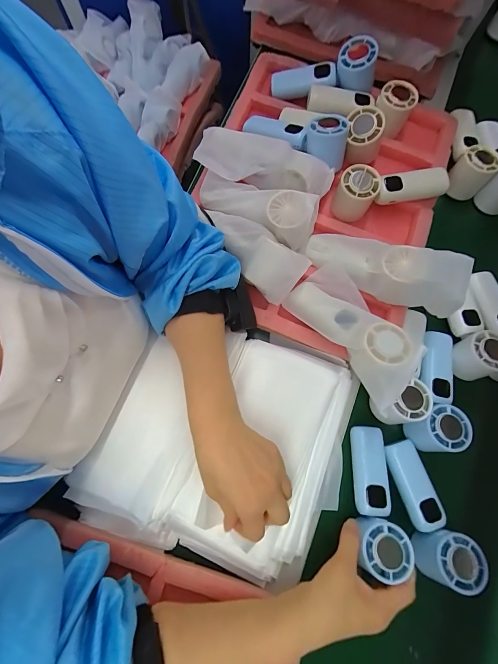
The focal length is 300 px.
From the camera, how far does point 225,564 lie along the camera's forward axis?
348 mm

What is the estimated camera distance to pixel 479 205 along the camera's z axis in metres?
0.48

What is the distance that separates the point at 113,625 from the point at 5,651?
0.246 feet

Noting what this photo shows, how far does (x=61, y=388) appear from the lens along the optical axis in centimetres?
25.0

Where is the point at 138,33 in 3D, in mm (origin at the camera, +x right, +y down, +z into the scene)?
(-240, -647, 645)

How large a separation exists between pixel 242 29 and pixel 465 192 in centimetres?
60.6

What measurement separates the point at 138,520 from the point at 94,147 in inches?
13.77

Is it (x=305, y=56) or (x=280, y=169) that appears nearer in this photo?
(x=280, y=169)

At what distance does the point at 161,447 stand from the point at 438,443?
323 millimetres

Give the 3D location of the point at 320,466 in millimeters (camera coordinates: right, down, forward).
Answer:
(86, 161, 356)

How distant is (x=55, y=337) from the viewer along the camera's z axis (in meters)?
0.22

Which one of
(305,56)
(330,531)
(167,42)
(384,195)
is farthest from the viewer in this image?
(167,42)

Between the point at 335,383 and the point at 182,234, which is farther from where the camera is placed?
the point at 335,383

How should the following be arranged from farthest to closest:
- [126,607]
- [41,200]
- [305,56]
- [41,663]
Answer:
[305,56] > [126,607] > [41,663] > [41,200]

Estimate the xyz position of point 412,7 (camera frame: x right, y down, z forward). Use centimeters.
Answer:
(23.1, -45.8, 41.9)

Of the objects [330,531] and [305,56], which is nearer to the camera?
[330,531]

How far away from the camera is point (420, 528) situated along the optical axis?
0.35 m

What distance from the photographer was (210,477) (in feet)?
0.94

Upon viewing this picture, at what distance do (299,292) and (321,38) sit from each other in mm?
506

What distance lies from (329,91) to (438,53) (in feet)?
0.81

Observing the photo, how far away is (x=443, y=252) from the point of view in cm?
34.4

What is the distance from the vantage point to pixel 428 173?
422 mm

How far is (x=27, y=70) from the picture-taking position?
16.1cm
